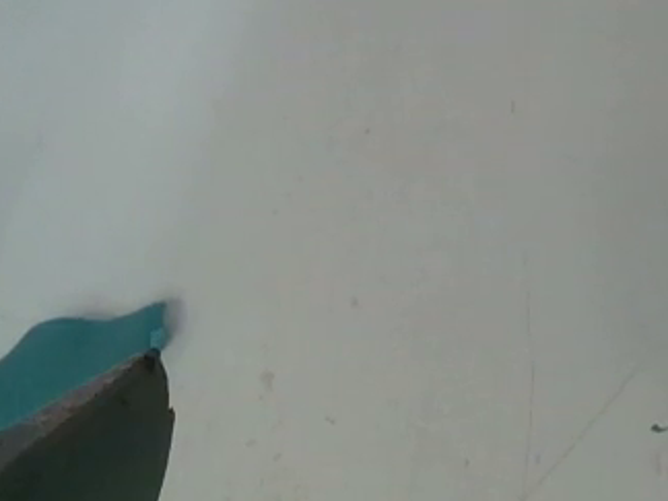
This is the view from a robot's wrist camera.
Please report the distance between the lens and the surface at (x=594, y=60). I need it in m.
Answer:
0.560 m
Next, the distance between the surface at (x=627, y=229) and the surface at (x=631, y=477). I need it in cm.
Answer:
14.2 cm
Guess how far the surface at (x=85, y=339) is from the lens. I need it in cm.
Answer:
61.2 cm
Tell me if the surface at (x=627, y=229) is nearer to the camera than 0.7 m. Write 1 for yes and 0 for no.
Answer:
1
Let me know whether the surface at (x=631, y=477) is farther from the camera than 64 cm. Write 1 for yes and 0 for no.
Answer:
0
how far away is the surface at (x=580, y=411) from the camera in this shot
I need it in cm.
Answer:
44.8 cm
